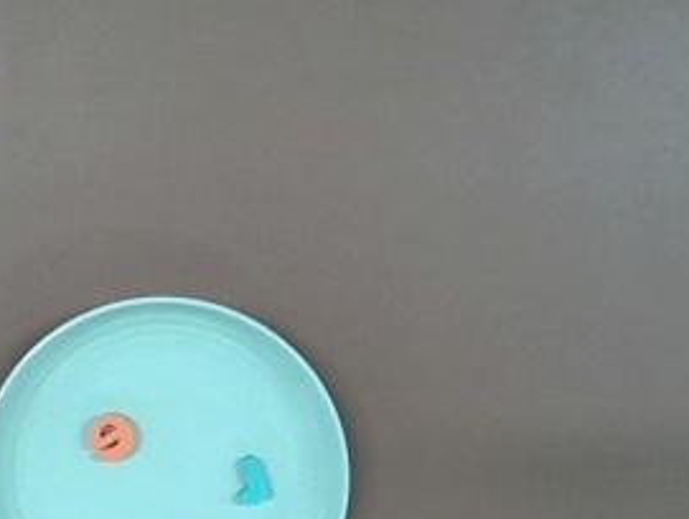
[request] What's the z-distance of the surface at [402, 156] from the camera?
[reply] Roughly 21.4 inches.
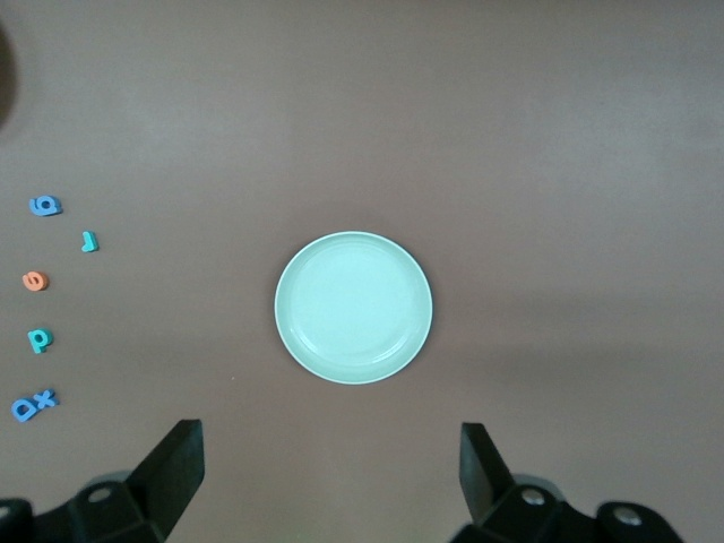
[request] What's the z-distance of the surface at [665, 153] from the camera?
[reply] Roughly 21.0 inches.
